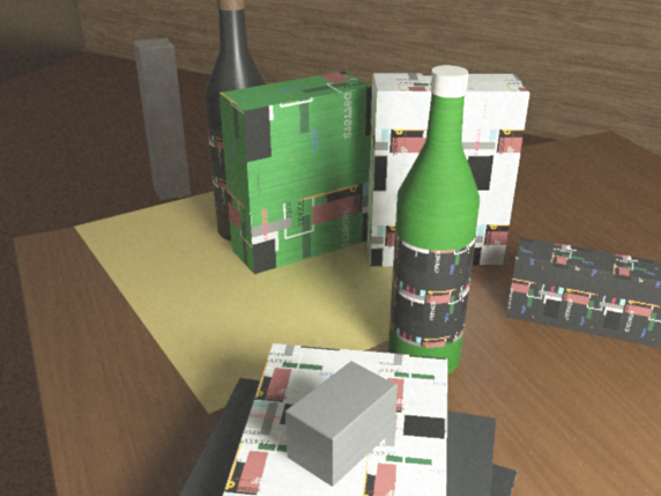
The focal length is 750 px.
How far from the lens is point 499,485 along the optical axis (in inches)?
23.25

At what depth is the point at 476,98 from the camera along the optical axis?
2.684 ft

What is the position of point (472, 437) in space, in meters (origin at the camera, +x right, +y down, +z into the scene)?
(0.115, 0.154, 0.599)

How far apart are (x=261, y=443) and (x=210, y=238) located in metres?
0.46

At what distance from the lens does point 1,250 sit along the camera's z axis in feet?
8.77

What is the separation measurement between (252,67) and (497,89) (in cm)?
28.2

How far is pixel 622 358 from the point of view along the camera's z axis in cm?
77.3

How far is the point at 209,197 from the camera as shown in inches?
42.66

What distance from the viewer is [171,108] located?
283.1 centimetres

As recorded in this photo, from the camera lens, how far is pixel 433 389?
2.015ft

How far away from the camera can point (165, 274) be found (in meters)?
0.91

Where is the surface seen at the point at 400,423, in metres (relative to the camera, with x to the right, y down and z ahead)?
(0.055, 0.138, 0.580)

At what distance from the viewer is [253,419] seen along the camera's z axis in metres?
0.58

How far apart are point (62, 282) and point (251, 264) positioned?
22.0 cm

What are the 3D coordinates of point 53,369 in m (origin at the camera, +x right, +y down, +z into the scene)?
(-0.277, 0.122, 0.760)
